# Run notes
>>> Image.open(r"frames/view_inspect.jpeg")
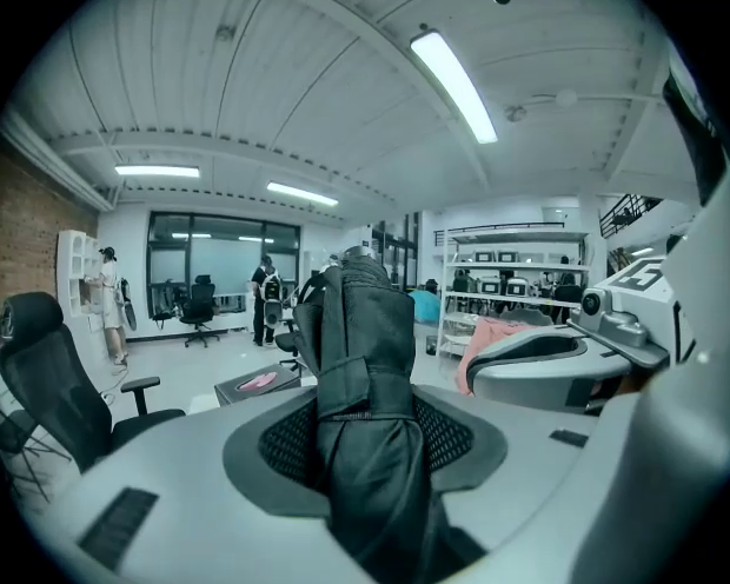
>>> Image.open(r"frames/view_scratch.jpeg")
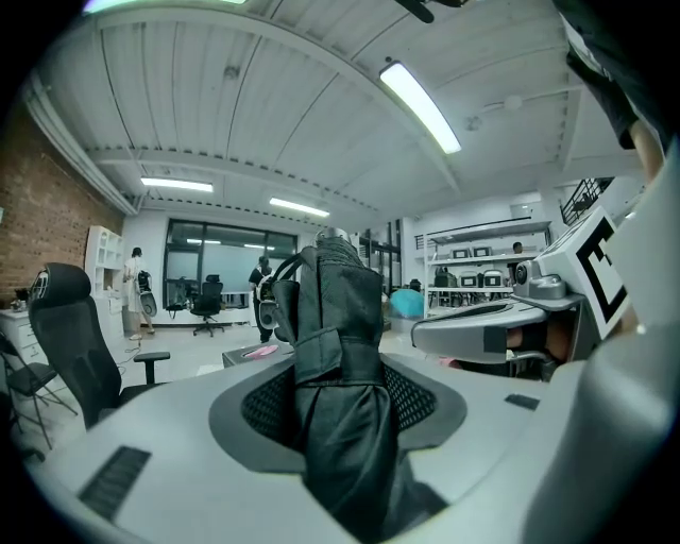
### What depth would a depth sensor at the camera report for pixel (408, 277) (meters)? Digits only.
7.56

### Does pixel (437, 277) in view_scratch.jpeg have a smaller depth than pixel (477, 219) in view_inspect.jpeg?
yes

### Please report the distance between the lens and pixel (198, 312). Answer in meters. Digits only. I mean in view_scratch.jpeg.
2.52

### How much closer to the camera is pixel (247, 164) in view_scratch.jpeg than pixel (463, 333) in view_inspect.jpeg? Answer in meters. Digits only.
0.52

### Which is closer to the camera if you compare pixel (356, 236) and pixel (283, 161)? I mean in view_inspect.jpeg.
pixel (283, 161)

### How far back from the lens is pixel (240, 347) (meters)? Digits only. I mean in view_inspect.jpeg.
2.63

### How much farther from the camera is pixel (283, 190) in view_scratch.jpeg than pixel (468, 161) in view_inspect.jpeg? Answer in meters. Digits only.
0.93

